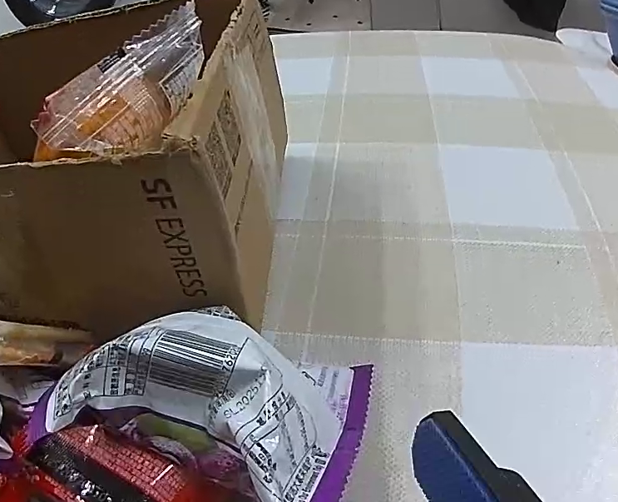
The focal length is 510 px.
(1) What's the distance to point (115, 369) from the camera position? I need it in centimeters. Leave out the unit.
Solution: 14.3
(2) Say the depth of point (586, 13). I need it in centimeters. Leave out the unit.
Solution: 122.7
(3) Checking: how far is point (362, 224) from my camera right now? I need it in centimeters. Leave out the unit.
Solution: 27.1
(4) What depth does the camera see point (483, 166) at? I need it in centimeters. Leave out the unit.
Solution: 30.8
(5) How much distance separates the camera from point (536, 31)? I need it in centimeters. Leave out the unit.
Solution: 132.8
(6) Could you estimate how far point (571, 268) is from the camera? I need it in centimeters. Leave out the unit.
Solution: 24.2
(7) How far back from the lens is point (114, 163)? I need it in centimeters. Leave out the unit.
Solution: 14.8
